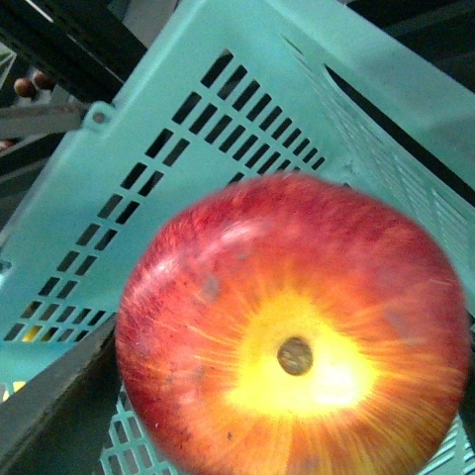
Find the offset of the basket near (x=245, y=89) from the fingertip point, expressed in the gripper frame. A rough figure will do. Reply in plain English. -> Should be 11 millimetres to the left, 23 millimetres up and 223 millimetres forward.
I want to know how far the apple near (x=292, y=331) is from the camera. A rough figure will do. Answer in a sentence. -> I'd say 69 millimetres.
